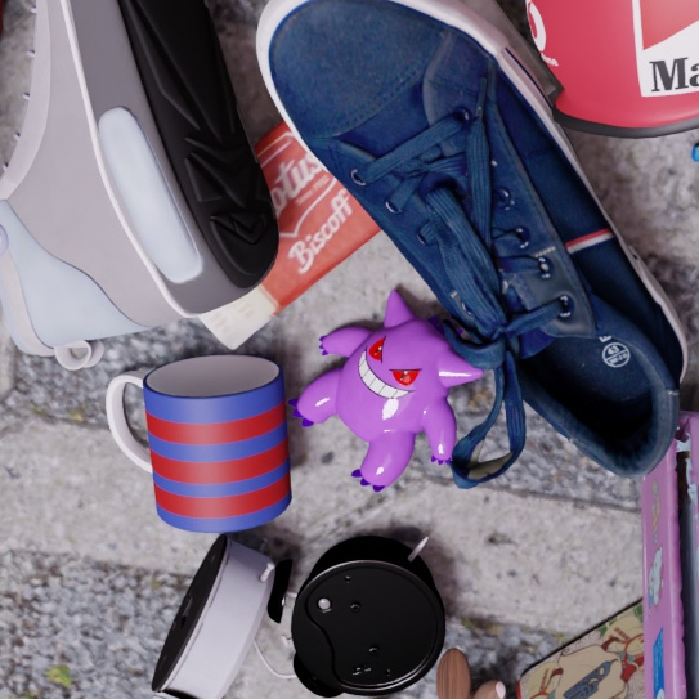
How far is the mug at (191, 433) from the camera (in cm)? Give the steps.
Opposite edges: (111, 432), (288, 432)
Actual span ≈ 9.8 cm
Span in pixels = 288 − 111 = 177 px
Focal length ≈ 1180 px
Distance from the camera = focal length × actual span ÷ span in pixels = 1180 × 9.8 ÷ 177 = 65.3 cm
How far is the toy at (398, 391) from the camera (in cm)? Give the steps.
Opposite edges: (321, 336), (451, 459)
Actual span ≈ 9.7 cm
Span in pixels = √((451 − 321)² + (459 − 336)²) = 179 px
Distance from the camera = focal length × actual span ÷ span in pixels = 1180 × 9.7 ÷ 179 = 63.9 cm
